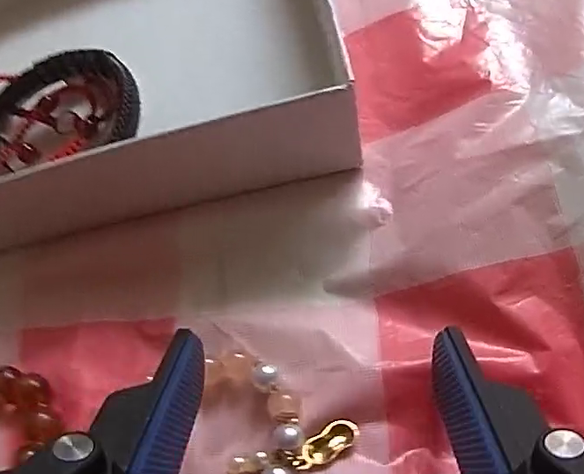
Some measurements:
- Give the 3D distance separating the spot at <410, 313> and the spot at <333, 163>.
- About 53 millimeters
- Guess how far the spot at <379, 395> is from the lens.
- About 127 millimeters
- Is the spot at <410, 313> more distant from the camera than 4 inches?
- Yes
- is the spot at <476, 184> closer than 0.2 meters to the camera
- Yes
